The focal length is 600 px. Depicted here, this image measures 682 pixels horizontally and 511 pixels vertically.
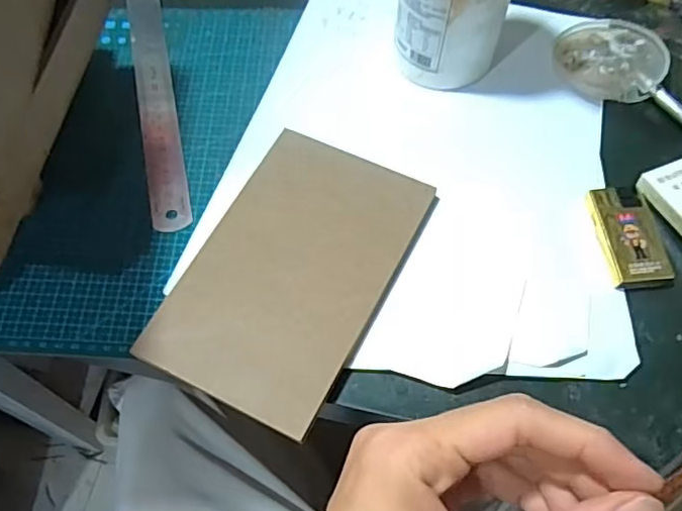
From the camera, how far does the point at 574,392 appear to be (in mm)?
347

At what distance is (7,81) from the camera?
292mm

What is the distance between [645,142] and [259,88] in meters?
0.277

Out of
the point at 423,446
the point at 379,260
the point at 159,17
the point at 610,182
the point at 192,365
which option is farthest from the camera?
the point at 159,17

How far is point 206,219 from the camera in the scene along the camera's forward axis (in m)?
0.396

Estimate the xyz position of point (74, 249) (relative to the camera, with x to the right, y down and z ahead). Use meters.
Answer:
(-0.176, -0.002, 0.385)

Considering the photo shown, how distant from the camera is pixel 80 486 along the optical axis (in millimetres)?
1012

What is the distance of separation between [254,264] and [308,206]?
0.183 feet

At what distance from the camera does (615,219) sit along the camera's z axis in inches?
15.51

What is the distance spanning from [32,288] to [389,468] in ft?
0.928

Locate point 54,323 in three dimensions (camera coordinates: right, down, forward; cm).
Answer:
(-17.9, 4.3, 36.0)

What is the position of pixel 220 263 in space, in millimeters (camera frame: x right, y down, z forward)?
(-75, 6, 368)

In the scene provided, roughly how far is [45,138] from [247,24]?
0.730 feet

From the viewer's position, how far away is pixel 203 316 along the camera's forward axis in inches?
13.68

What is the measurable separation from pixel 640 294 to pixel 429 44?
21.2 cm

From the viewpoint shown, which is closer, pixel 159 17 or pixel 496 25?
pixel 496 25

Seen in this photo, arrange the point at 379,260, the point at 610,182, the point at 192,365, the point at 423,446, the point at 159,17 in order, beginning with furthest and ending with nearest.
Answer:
the point at 159,17
the point at 610,182
the point at 379,260
the point at 192,365
the point at 423,446

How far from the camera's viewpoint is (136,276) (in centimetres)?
37.7

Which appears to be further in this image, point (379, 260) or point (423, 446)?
point (379, 260)

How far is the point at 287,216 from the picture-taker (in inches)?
15.36

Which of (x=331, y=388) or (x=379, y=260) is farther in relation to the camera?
(x=379, y=260)

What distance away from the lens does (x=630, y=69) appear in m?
0.460

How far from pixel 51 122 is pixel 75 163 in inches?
3.48
